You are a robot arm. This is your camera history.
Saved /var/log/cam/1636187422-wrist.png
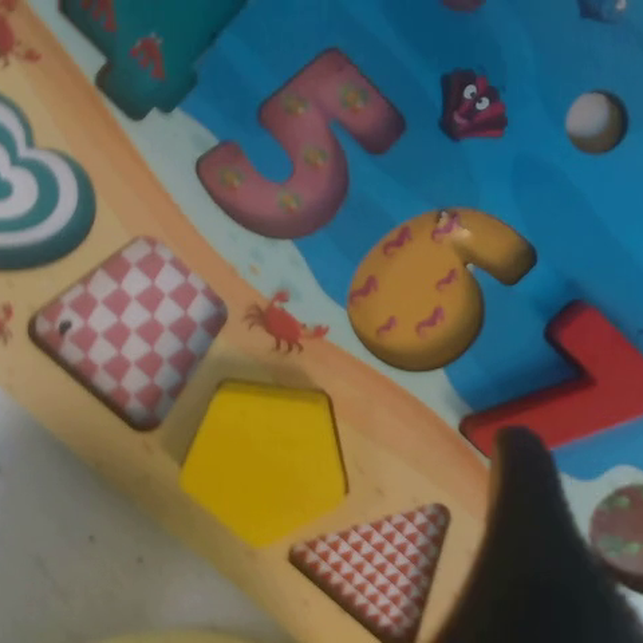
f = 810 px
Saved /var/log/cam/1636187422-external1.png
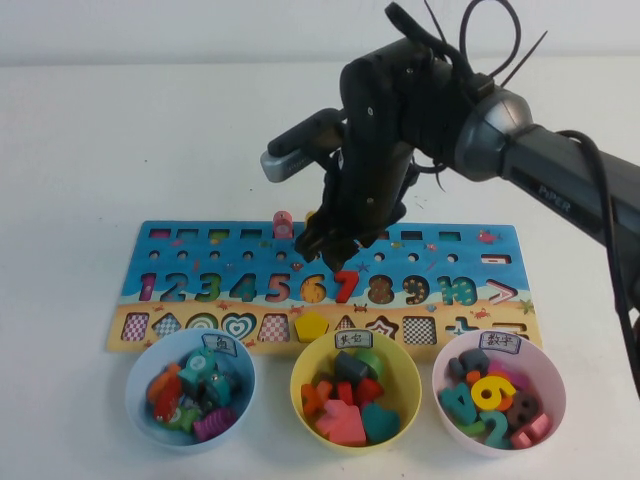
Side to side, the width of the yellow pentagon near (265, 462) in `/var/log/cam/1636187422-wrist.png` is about 3.4 cm.
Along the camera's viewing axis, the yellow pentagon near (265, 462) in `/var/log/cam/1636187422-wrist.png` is 17.3 cm out.
